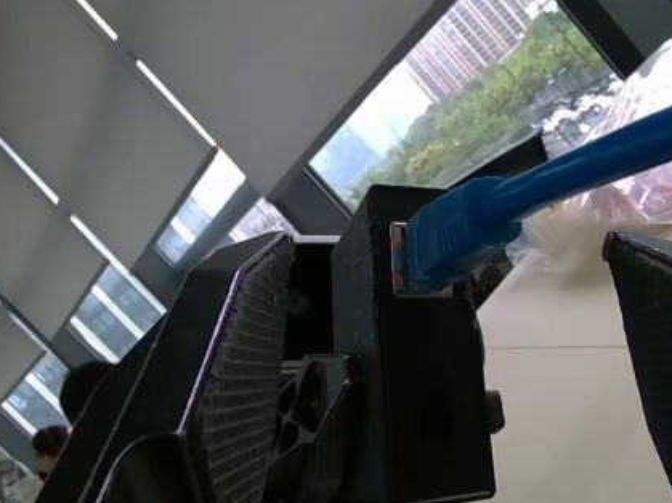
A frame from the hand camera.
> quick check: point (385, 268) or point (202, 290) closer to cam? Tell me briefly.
Closer: point (202, 290)
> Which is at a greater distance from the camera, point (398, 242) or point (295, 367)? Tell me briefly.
I'd go with point (295, 367).
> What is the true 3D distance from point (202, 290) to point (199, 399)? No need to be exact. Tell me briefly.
Estimated: 17 millimetres.
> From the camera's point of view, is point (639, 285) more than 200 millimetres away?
No
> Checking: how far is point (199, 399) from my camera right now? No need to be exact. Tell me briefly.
Its depth is about 64 millimetres.
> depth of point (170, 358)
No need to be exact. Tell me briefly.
I'd say 69 millimetres.
